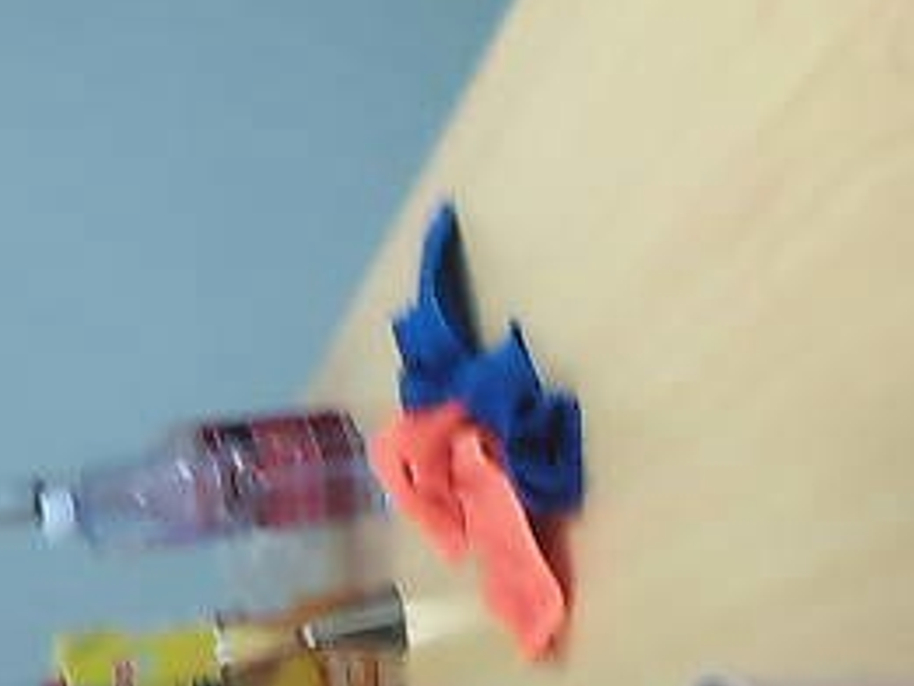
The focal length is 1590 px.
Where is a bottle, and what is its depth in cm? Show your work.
Pixel: (250, 470)
Edge pixels: (164, 446), (177, 543)
Span in the image = sqrt((177 - 164)^2 + (543 - 446)^2) = 98 px
Physical span: about 7.0 cm
Distance from the camera = focal length * physical span / span in the image = 1590 * 7.0 / 98 = 113.6 cm
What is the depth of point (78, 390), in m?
2.057
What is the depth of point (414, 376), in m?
0.877
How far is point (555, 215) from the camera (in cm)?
75.2
